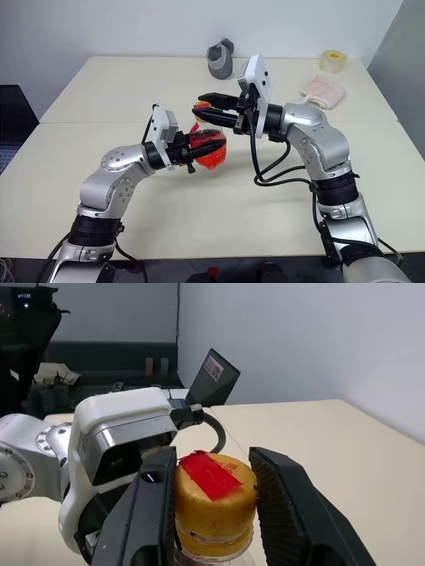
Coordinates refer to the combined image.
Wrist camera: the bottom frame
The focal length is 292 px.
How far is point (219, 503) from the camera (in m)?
0.082
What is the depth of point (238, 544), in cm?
9.2
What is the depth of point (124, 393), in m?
0.141
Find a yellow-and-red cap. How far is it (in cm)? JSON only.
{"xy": [214, 498], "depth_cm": 8.3}
